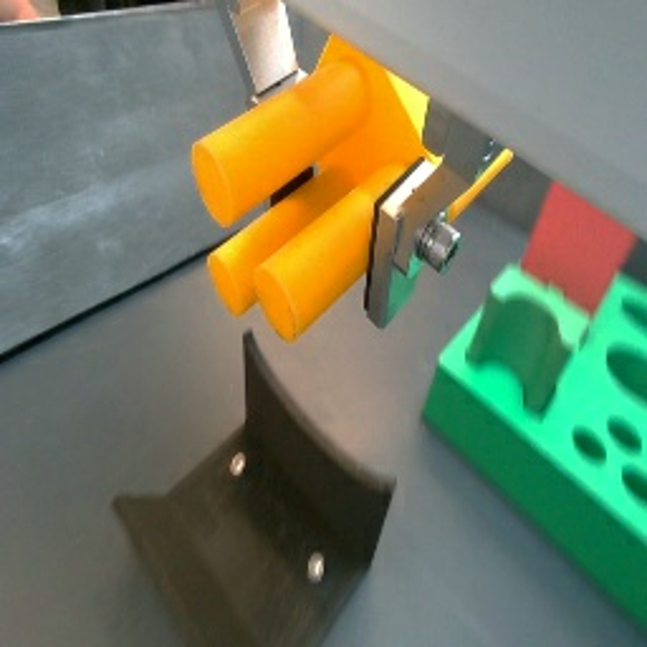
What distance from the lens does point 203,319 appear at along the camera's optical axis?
14.73 inches

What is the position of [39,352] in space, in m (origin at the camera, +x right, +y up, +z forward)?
(-0.235, -0.019, 0.331)

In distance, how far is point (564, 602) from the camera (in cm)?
25.3

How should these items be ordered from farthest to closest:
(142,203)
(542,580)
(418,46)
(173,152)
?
(173,152) → (142,203) → (542,580) → (418,46)

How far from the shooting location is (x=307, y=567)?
0.244 metres

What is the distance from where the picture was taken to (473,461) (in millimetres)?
305

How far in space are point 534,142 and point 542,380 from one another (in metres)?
0.242

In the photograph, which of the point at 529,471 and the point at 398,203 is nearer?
the point at 398,203

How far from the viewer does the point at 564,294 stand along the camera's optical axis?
321 mm

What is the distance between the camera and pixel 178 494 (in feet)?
0.867

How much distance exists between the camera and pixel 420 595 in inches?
9.75

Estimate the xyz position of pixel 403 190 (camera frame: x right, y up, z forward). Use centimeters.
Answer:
(2.4, 2.7, 10.7)

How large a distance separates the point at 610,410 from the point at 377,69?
0.277 metres

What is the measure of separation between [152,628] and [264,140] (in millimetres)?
219

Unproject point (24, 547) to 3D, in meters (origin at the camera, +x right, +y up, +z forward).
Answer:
(-0.181, -0.104, 0.242)

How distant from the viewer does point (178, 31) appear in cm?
45.0

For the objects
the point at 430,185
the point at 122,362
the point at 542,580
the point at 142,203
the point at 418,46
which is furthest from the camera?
the point at 142,203

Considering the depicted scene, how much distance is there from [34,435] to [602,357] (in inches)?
17.49

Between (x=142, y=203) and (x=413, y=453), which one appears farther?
(x=142, y=203)

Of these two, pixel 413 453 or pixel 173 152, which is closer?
pixel 413 453

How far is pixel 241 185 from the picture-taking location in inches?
4.18

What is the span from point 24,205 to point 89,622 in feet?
0.878

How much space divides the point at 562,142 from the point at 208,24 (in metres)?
0.515
